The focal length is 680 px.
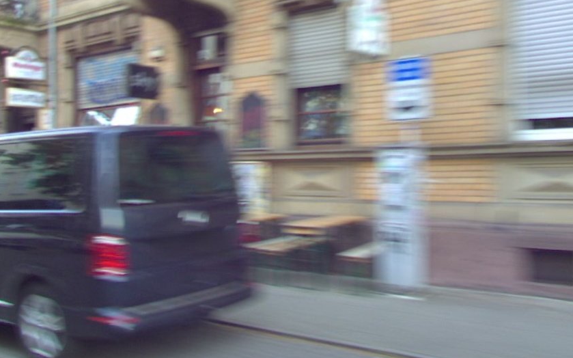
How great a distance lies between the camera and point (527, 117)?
796cm

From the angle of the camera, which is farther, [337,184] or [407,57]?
[337,184]

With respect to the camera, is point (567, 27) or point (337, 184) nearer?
point (567, 27)

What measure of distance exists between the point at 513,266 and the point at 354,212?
7.38 feet

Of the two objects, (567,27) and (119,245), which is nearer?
(119,245)

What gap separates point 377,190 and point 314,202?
101 cm

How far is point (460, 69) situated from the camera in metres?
8.27

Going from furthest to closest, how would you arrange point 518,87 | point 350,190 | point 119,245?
point 350,190 → point 518,87 → point 119,245

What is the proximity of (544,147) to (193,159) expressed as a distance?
4.07 m

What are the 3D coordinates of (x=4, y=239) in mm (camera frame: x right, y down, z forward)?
(-2296, 476, 5553)

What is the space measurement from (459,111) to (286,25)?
10.4ft

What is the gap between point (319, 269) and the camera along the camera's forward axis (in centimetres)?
934

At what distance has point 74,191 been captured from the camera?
5140 millimetres

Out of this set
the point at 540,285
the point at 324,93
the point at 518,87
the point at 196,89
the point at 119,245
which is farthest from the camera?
the point at 196,89

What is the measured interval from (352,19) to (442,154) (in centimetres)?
191

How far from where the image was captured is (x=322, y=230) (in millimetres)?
8246

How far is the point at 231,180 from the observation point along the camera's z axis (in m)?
6.06

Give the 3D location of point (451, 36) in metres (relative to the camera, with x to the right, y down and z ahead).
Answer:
(2.02, -1.69, 8.30)

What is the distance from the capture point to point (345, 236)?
9.07 meters

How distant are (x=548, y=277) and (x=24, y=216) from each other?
18.1 ft

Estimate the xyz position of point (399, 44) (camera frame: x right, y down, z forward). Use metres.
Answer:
(1.44, -1.67, 8.68)

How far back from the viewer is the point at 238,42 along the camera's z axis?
10.5 m

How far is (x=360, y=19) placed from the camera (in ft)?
27.4
